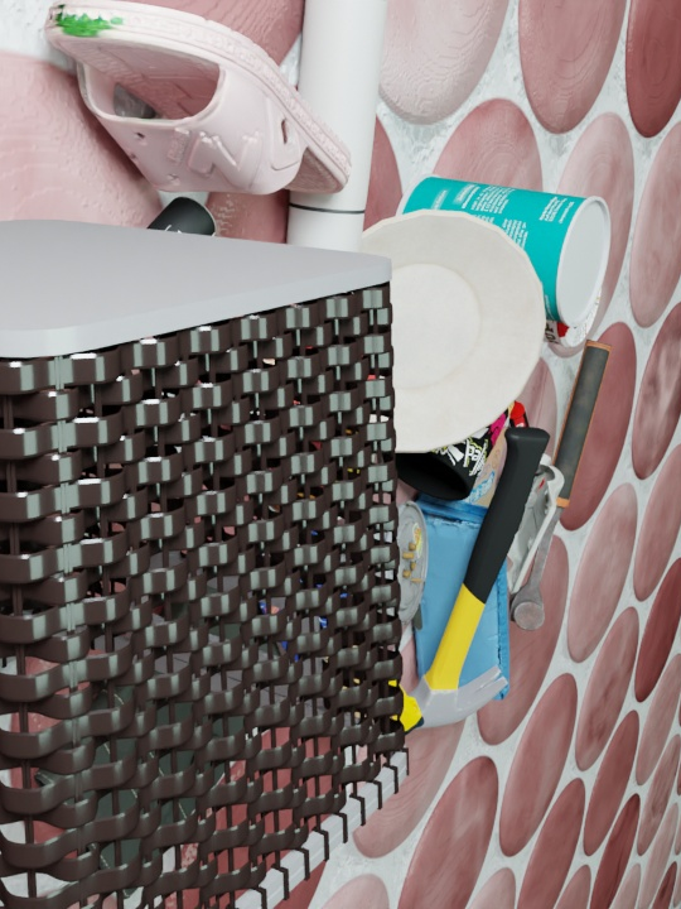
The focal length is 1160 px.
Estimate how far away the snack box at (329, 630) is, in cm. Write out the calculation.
Edge pixels: (339, 518), (338, 713)
Physical size across the view: about 15.2 cm
Apparent size = sqrt((339 - 338)^2 + (713 - 518)^2) = 195 px
Distance = focal length * physical size / apparent size = 1160 * 15.2 / 195 = 90.4 cm
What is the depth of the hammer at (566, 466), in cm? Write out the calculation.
Edge pixels: (594, 341), (523, 629)
Physical size across the view: about 32.2 cm
Apparent size = sqrt((594 - 523)^2 + (629 - 341)^2) = 297 px
Distance = focal length * physical size / apparent size = 1160 * 32.2 / 297 = 125.8 cm
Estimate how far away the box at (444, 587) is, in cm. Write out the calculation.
Edge pixels: (462, 502), (462, 687)
Physical size across the view: about 17.6 cm
Apparent size = 687 - 502 = 185 px
Distance = focal length * physical size / apparent size = 1160 * 17.6 / 185 = 110.4 cm
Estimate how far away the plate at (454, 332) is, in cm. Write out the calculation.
Edge pixels: (452, 211), (452, 445)
Physical size across the view: about 17.4 cm
Apparent size = 445 - 211 = 234 px
Distance = focal length * physical size / apparent size = 1160 * 17.4 / 234 = 86.3 cm
